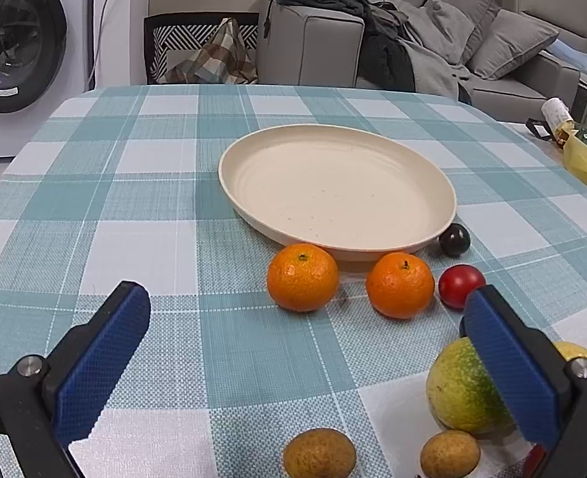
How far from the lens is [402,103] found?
570mm

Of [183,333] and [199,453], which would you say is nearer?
[199,453]

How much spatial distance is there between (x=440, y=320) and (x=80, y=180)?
1.018 feet

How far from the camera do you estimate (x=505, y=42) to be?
4.162 ft

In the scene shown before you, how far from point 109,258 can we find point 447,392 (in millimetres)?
215

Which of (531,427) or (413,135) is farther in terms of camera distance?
(413,135)

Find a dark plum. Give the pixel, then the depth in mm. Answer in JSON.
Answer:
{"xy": [455, 240], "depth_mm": 262}

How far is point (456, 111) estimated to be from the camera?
57.7 centimetres

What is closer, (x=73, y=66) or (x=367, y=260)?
(x=367, y=260)

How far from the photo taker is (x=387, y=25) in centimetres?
108.8

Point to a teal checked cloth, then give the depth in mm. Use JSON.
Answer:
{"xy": [170, 183], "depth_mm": 313}

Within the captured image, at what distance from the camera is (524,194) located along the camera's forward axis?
1.201 feet

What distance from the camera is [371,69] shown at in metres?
1.04

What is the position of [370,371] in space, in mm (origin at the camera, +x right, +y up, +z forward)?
(40, -72, 193)

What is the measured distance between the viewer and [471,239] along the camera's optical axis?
29.2 cm

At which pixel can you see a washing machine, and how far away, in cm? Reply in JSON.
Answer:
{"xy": [15, 35], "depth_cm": 95.9}

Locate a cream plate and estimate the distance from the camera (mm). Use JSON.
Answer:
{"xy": [255, 172], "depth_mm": 329}

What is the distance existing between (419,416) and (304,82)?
3.322ft

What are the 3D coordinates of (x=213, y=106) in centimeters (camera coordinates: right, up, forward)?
(-10.7, 17.1, 47.0)

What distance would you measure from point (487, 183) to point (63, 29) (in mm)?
1176

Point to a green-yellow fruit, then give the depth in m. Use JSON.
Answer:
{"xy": [458, 390], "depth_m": 0.145}

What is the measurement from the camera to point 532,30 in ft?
3.98

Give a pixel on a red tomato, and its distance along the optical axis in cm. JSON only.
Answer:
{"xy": [459, 285], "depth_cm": 21.7}
